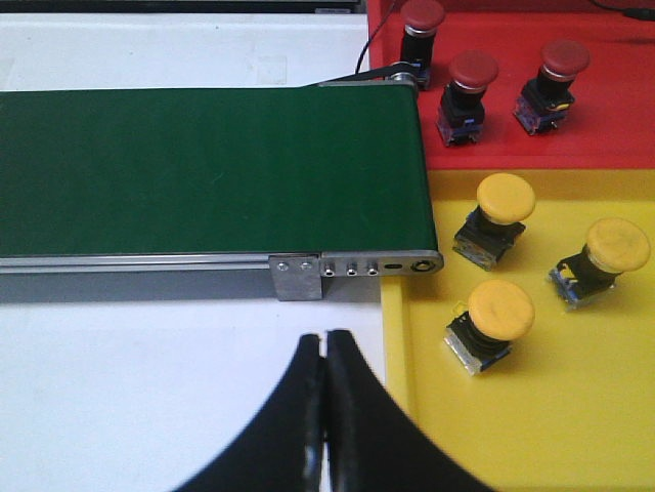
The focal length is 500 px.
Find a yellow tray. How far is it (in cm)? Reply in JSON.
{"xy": [558, 417], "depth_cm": 33.7}
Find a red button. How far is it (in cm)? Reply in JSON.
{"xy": [424, 17], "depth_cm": 43.1}
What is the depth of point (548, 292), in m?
0.383
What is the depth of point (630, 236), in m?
0.322
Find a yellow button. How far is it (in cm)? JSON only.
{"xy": [501, 310], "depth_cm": 29.6}
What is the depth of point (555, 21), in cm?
54.1
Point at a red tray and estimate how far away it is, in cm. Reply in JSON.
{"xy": [608, 128], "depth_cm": 46.3}
